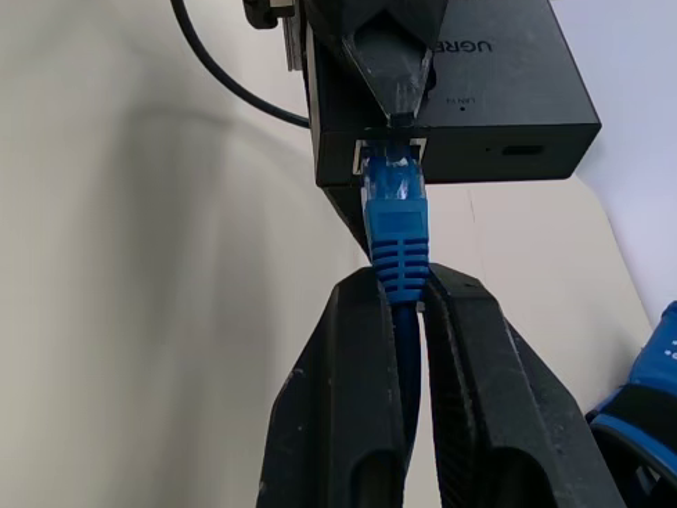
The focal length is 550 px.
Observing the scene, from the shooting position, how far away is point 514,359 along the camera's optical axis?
68mm

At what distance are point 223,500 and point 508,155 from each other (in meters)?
0.149

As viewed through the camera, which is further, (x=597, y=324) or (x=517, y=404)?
(x=597, y=324)

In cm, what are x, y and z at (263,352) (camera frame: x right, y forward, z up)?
(-3.1, 23.2, -4.1)

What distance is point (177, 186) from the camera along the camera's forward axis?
0.243 meters

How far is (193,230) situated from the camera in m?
0.236

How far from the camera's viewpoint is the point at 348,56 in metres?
0.090

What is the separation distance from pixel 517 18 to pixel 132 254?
0.158 m

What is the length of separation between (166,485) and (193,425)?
0.022 metres

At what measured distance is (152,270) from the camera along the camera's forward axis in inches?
8.34

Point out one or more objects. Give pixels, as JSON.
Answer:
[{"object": "thin bright-blue Ethernet cable", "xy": [398, 223]}]

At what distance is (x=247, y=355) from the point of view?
0.225 m

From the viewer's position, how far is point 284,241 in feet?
0.908

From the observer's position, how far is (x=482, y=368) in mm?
67

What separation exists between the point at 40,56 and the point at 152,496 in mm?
178

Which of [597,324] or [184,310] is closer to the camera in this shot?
[184,310]

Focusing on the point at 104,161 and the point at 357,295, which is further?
the point at 104,161

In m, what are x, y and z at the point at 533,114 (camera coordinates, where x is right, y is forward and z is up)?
(0.038, 0.104, 0.027)
